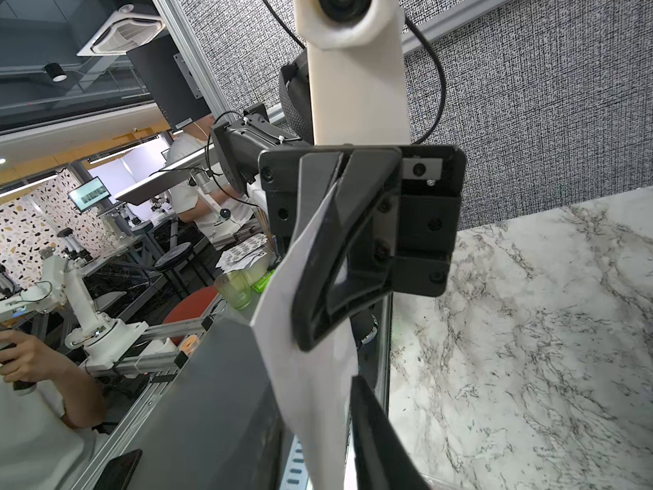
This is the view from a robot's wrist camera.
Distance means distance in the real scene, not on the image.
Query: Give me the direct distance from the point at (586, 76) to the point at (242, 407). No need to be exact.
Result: 87 cm
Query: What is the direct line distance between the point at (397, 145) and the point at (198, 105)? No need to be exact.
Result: 90 cm
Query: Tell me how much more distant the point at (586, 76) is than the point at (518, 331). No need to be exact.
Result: 12 cm
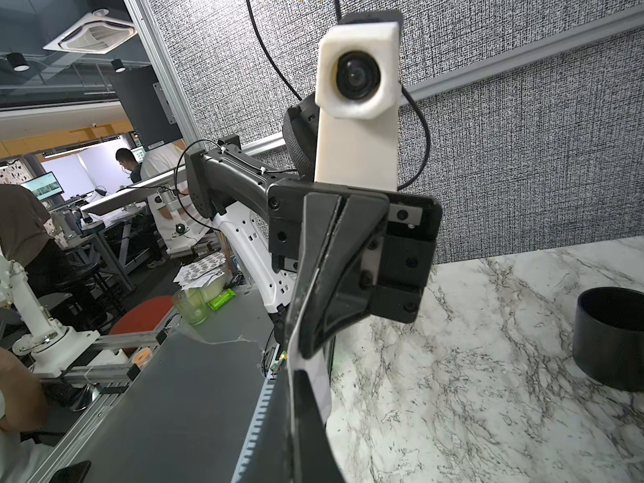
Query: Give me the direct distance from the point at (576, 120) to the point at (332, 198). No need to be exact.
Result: 74 cm
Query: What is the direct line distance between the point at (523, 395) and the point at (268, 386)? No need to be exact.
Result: 43 cm
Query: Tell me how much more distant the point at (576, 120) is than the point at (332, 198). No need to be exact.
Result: 48 cm
